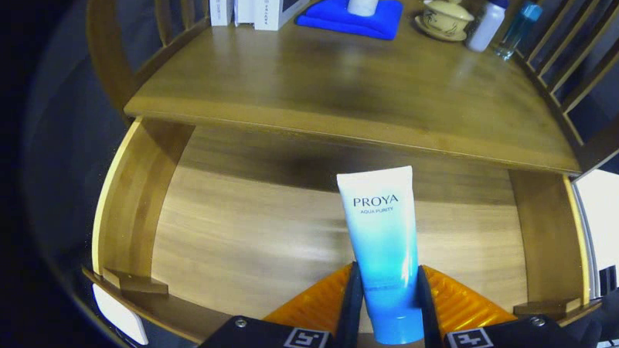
<question>I need to know: is the spot at (x=457, y=1) over 0.2 metres from the camera?</question>
<answer>Yes</answer>
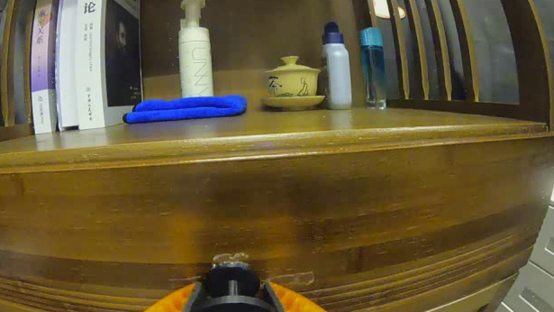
<question>I need to know: is the folded blue cloth @ (x=186, y=108) over 0.6 metres from the camera?</question>
<answer>No</answer>
